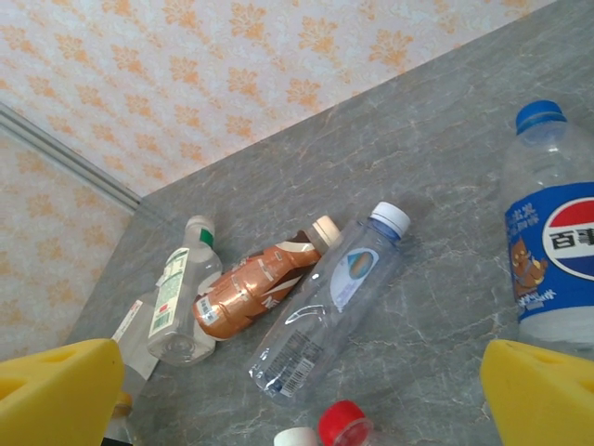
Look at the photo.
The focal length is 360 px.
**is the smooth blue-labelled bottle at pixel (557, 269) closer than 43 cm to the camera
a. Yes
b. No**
a.

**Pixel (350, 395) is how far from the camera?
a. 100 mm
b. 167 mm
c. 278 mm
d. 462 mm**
c.

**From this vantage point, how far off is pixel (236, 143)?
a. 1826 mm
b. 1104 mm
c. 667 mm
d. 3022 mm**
c.

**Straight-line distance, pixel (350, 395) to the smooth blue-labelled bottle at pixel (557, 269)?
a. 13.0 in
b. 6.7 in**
b.

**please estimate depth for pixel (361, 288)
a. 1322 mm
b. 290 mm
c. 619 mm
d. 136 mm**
b.

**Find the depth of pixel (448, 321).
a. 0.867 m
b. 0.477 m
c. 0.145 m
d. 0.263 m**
d.

